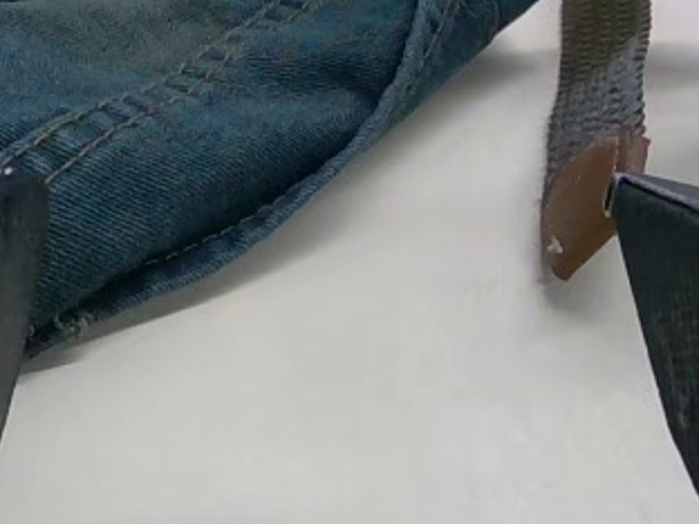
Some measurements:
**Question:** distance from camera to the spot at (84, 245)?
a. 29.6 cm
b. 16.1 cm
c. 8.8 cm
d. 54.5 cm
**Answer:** b

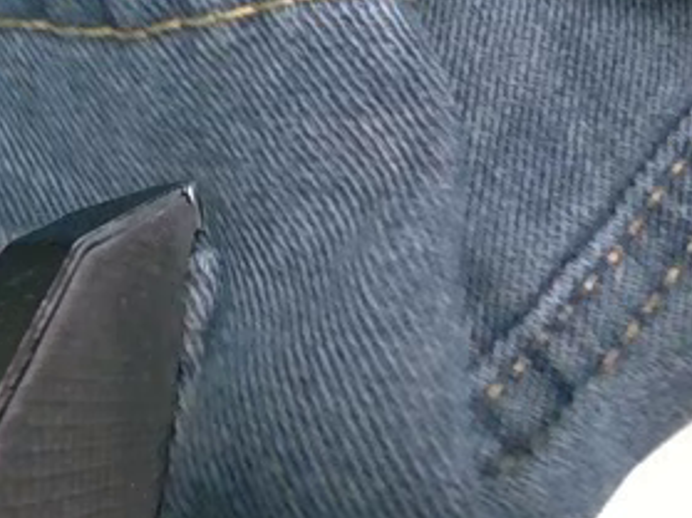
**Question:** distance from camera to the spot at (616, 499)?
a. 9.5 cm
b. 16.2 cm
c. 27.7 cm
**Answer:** a

